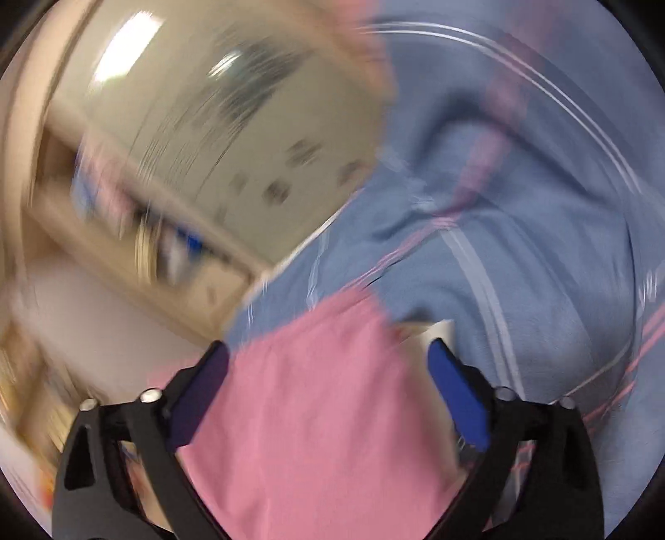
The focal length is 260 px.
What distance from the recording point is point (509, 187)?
0.831 ft

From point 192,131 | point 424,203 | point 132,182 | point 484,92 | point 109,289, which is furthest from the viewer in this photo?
point 109,289

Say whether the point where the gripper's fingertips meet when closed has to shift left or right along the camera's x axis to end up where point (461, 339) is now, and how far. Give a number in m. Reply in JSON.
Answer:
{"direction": "right", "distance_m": 0.148}

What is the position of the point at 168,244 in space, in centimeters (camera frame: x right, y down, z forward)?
(-72.3, -11.6, 98.1)

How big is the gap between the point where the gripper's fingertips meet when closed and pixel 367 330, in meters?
0.095

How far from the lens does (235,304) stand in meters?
1.189

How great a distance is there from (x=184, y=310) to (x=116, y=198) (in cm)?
66.1

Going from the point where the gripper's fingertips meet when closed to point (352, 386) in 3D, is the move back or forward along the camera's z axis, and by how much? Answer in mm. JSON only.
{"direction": "forward", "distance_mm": 73}

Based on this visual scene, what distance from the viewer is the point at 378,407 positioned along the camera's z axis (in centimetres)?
17.6

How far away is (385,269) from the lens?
0.429 m

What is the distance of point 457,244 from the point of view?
0.339 m

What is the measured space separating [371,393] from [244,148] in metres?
0.753

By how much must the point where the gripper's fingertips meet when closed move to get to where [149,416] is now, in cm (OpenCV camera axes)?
(-5.6, 0.8, -7.6)

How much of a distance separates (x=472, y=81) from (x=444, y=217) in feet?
0.722

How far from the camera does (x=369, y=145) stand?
701mm

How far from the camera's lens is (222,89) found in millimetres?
563

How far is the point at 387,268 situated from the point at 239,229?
2.061 feet

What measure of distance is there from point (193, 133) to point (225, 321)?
96.0 cm

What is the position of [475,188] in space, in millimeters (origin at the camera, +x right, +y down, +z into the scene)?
(201, -112, 297)

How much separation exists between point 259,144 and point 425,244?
22.84 inches

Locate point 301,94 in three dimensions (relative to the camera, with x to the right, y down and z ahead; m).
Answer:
(-0.080, -0.500, 0.598)

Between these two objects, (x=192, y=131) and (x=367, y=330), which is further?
(x=192, y=131)

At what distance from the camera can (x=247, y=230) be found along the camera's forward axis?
2.869ft

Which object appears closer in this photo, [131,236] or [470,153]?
[470,153]

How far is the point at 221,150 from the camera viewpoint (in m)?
0.687

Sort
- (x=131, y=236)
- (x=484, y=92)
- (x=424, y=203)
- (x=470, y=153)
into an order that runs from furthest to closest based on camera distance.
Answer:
1. (x=131, y=236)
2. (x=424, y=203)
3. (x=470, y=153)
4. (x=484, y=92)

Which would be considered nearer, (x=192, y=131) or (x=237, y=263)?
(x=192, y=131)
